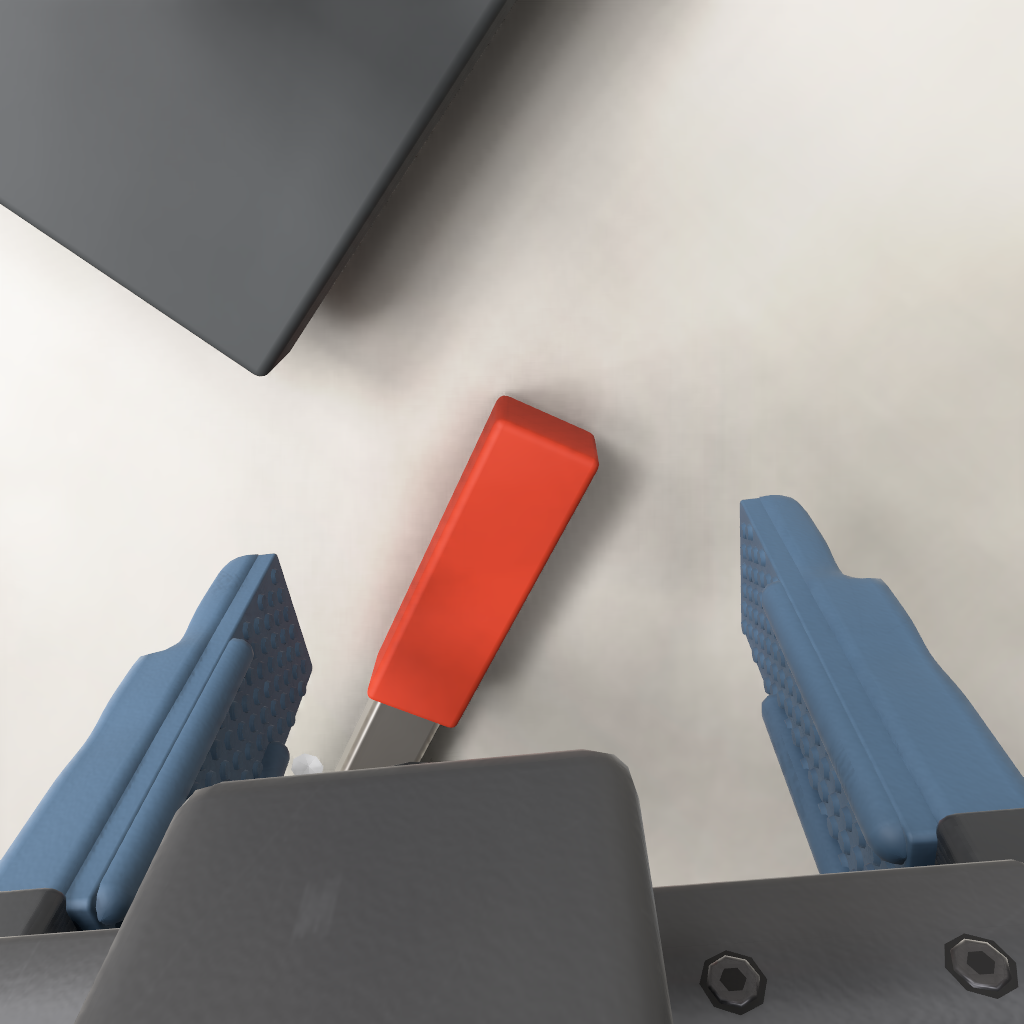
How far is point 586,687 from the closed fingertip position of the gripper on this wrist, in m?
0.071

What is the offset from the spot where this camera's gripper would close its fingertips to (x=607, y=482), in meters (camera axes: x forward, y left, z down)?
(0.034, -0.022, -0.022)

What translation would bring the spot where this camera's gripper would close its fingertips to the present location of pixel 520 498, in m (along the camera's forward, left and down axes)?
(0.016, -0.002, -0.017)

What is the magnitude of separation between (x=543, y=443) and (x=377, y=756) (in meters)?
0.098

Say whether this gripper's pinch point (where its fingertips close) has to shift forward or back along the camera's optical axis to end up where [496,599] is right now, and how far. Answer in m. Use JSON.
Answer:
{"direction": "forward", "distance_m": 0.028}

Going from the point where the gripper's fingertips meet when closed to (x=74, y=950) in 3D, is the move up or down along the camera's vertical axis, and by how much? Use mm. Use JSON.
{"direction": "down", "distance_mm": 24}

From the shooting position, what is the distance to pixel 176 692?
119 millimetres

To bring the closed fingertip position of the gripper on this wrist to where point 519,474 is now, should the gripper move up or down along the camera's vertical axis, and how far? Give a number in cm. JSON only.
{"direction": "up", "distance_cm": 2.2}

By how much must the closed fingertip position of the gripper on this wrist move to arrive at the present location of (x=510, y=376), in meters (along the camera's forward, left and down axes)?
(0.023, 0.001, -0.044)

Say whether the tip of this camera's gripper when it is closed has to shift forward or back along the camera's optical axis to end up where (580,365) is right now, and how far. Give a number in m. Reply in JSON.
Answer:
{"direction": "forward", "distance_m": 0.021}

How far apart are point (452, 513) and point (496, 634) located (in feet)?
0.105

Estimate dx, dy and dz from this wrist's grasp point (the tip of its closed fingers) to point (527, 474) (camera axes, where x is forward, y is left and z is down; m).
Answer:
(0.014, -0.003, -0.022)

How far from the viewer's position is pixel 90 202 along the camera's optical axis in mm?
138

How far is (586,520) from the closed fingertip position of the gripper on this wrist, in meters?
0.044

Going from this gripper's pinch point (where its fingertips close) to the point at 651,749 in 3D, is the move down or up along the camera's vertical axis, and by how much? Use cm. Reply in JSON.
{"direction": "down", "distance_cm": 5.1}

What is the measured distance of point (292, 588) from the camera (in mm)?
207

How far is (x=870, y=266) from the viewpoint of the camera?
0.551 ft

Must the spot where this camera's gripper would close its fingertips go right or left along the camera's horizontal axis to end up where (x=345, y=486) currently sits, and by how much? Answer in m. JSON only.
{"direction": "left", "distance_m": 0.040}

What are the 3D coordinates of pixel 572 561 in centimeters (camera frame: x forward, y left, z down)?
(20.1, -1.5, 1.2)

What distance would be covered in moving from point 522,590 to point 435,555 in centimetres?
2.1
